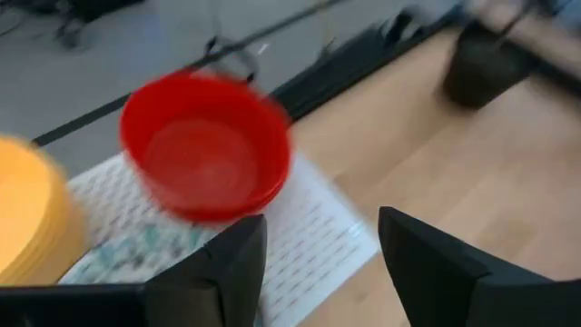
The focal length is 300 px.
[request] Is the red bowls located at 204,149 right of the gripper or left of it?
Options: left | right
[reply] left
[request] Approach-axis distance from fingertips to the red bowls located at 204,149, please.
Options: 2.9 inches | 5.4 inches
[reply] 5.4 inches
